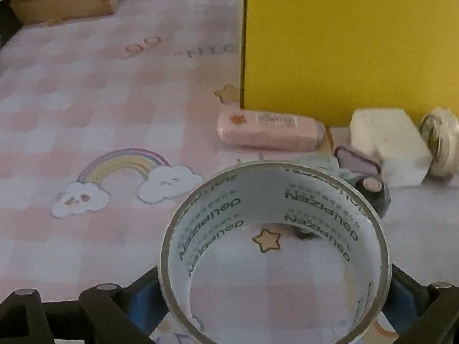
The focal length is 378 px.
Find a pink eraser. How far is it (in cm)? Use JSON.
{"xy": [270, 129], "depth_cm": 24.9}
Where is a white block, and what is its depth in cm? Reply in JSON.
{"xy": [391, 140], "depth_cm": 23.6}
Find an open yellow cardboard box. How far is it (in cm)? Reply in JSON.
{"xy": [381, 45], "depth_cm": 22.9}
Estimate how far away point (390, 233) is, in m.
0.220
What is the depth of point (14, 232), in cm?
19.4
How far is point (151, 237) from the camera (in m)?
0.205
